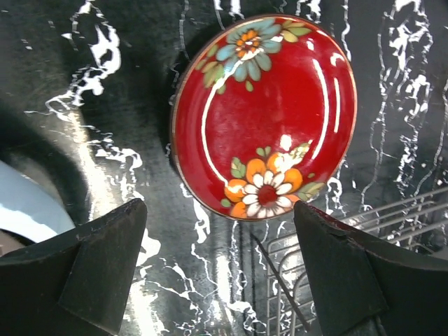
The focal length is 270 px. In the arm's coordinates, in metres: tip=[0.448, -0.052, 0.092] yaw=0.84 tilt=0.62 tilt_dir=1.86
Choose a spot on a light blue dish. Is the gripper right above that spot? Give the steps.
Light blue dish: at (28, 210)
Spot straight below the gripper: (193, 170)
Gap right in the image: about -0.096 m
Gap up in the image: about 0.002 m
Image right, in the arm's axes = (cos(yaw), sin(yaw)) = (cos(0.84), sin(0.84)) = (0.667, 0.745)
Image up, in the arm's axes = (-sin(yaw), cos(yaw)) = (-0.745, 0.667)
Move = gap right * image right + gap up * image up = -0.096 * (0.667, 0.745) + 0.002 * (-0.745, 0.667) = (-0.066, -0.070) m
Goal = tip + move = (0.448, -0.052) + (-0.066, -0.070) = (0.382, -0.122) m
Distance to move = sqrt((-0.066)^2 + (-0.070)^2) = 0.096 m
Lined up (within 0.02 m)? 0.096 >= 0.02, so no
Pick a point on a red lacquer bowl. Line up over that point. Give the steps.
Red lacquer bowl: at (262, 115)
Spot straight below the gripper: (193, 170)
Gap right in the image: about 0.059 m
Gap up in the image: about 0.036 m
Image right, in the arm's axes = (cos(yaw), sin(yaw)) = (cos(0.84), sin(0.84)) = (0.667, 0.745)
Image up, in the arm's axes = (-sin(yaw), cos(yaw)) = (-0.745, 0.667)
Move = gap right * image right + gap up * image up = 0.059 * (0.667, 0.745) + 0.036 * (-0.745, 0.667) = (0.013, 0.068) m
Goal = tip + move = (0.448, -0.052) + (0.013, 0.068) = (0.461, 0.016) m
Distance to move = sqrt(0.013^2 + 0.068^2) = 0.069 m
Lined up before the move (within 0.02 m)? 0.069 >= 0.02, so no
